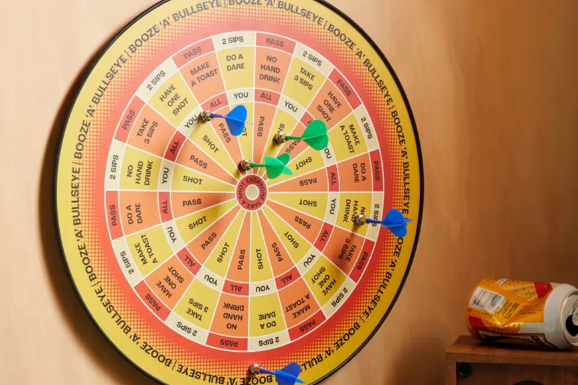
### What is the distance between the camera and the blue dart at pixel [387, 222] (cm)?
121.0

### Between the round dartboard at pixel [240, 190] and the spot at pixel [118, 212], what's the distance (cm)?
12.0

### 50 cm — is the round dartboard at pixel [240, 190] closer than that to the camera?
No.

